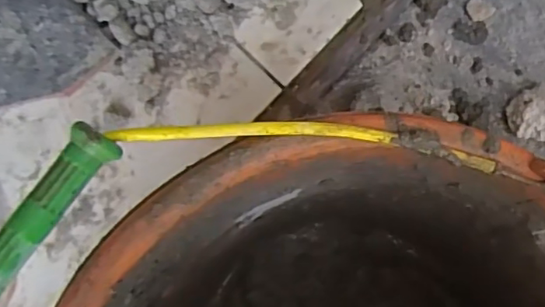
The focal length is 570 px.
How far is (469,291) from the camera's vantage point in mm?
367

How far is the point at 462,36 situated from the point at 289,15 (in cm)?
14.8

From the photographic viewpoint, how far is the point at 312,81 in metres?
0.394

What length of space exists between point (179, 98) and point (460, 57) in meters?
0.215

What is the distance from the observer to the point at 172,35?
393 millimetres

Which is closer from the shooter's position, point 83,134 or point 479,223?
point 83,134

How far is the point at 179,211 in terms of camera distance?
0.230 metres

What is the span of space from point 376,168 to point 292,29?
0.148m

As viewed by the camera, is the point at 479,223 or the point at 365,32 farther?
the point at 365,32

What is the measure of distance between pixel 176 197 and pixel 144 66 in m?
0.176

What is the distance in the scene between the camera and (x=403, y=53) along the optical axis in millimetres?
443

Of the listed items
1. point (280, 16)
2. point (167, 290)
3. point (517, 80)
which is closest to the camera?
point (167, 290)

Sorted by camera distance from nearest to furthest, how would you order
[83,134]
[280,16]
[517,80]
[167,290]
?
[83,134] → [167,290] → [280,16] → [517,80]

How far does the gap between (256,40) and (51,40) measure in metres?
0.128

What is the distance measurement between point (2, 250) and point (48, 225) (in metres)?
0.016

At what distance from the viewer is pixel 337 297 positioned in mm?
399

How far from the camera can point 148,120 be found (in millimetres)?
392

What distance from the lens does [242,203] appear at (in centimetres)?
27.5

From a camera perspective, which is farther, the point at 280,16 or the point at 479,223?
the point at 280,16

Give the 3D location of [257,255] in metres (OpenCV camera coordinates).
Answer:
(-0.009, 0.071, 0.399)

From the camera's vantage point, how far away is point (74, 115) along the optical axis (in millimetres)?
398

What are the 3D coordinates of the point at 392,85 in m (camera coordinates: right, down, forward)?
(0.095, -0.053, 0.442)

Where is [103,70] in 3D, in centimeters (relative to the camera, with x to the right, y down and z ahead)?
(-10.7, -5.3, 39.4)
